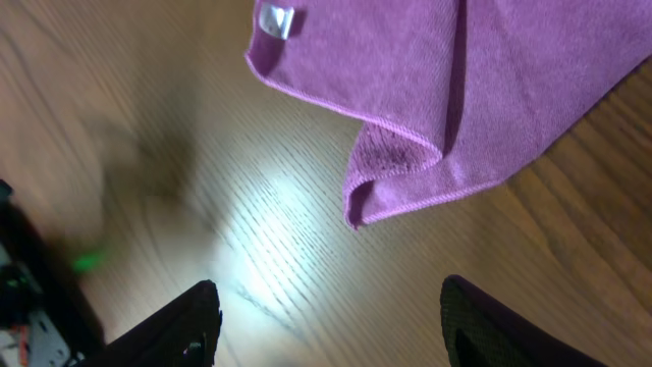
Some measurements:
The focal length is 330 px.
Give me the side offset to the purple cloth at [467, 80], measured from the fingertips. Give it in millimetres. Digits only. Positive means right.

93

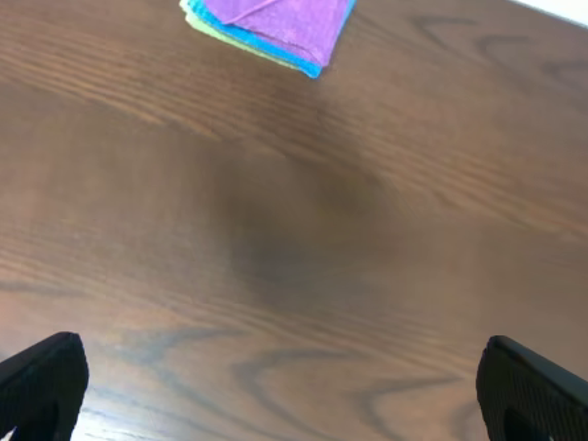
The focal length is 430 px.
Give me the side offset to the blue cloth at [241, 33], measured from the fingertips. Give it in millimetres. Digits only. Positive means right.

-39

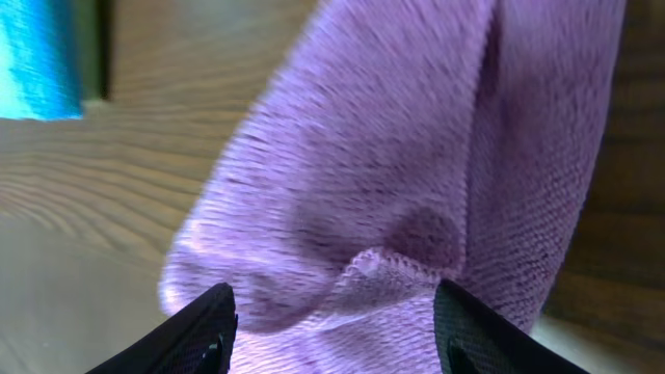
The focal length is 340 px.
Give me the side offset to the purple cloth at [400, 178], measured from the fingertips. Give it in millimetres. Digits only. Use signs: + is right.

24

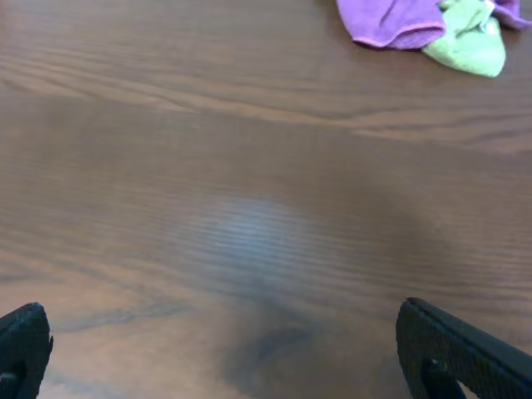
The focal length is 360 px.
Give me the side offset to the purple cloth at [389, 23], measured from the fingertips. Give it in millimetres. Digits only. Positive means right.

182

